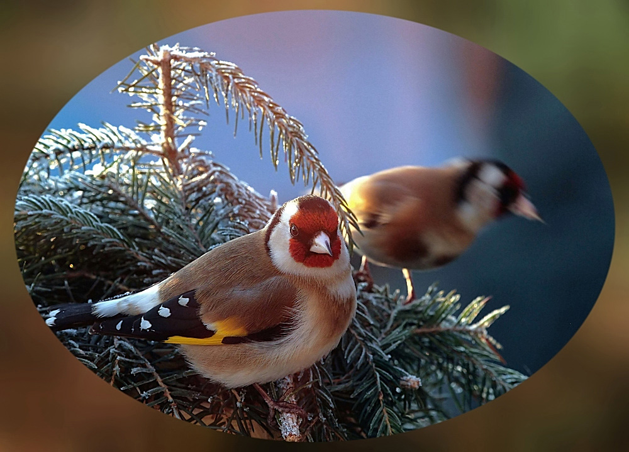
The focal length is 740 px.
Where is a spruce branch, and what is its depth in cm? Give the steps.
Position in the image: (235, 97)
Endpoints: (141, 58), (358, 227)
Apparent size = √((358 − 141)² + (227 − 58)²) = 275 px
True size ≈ 9.6 cm
Depth = focal length × true size ÷ apparent size = 740 × 9.6 ÷ 275 = 25.8 cm
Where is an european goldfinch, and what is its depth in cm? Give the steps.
Position in the image: (245, 300)
Endpoints: (49, 325), (351, 273)
Apparent size = √((351 − 49)² + (325 − 273)²) = 306 px
True size ≈ 9.9 cm
Depth = focal length × true size ÷ apparent size = 740 × 9.9 ÷ 306 = 23.9 cm
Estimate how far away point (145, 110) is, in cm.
25.9
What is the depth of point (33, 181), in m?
0.259
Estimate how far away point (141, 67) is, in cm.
26.1
